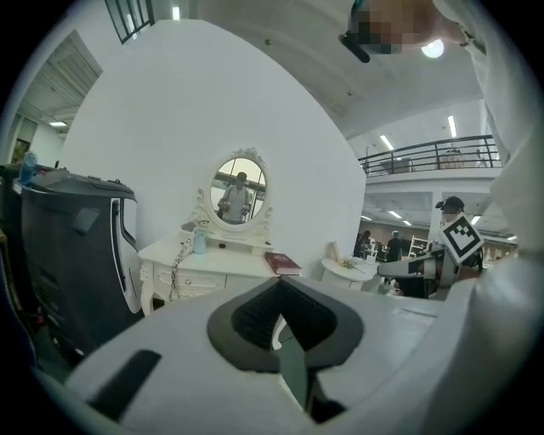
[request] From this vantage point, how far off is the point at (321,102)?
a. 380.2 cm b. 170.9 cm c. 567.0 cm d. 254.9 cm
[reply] a
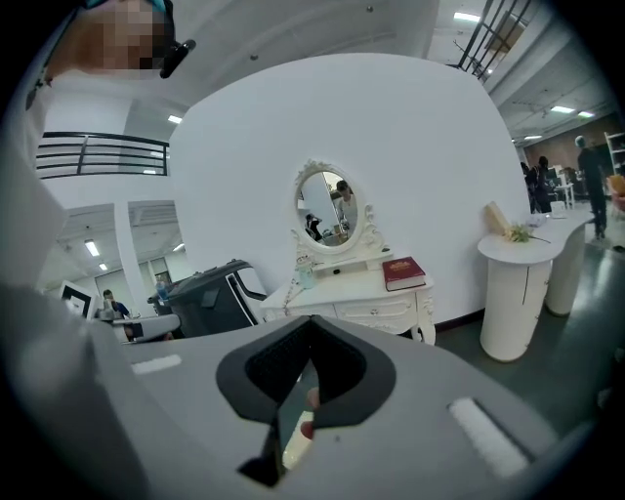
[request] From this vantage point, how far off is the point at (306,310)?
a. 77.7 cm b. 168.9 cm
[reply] a
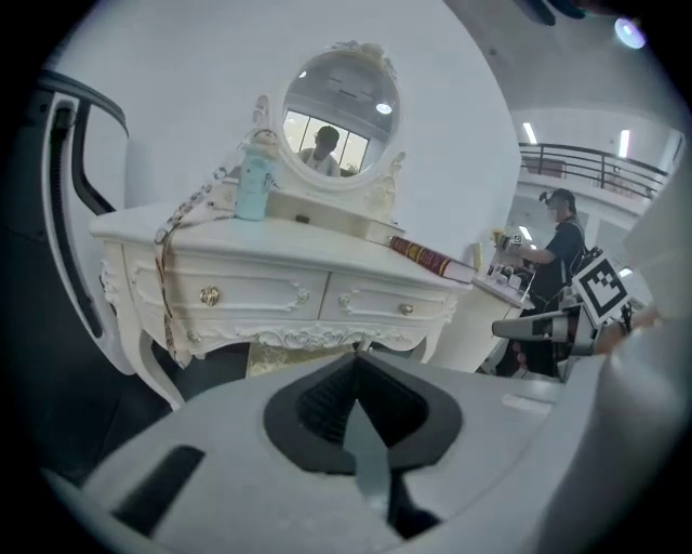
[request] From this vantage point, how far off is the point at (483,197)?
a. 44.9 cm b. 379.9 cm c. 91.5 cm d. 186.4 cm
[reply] c
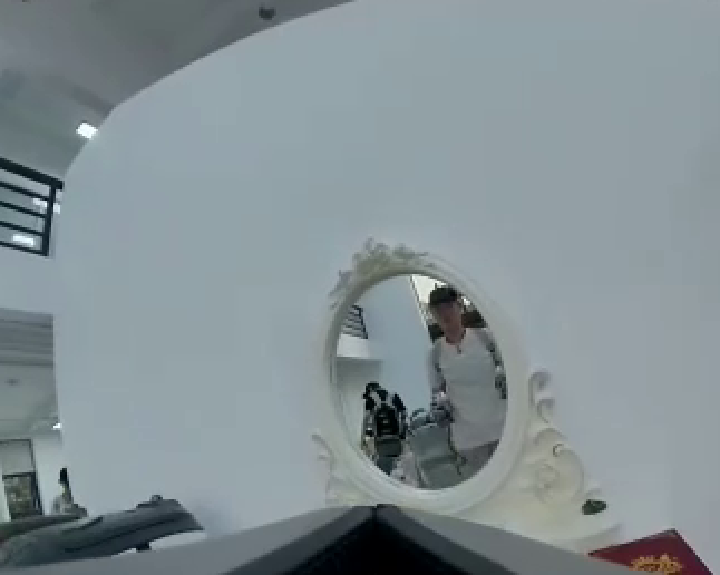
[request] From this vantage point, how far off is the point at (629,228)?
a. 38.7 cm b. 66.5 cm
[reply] b
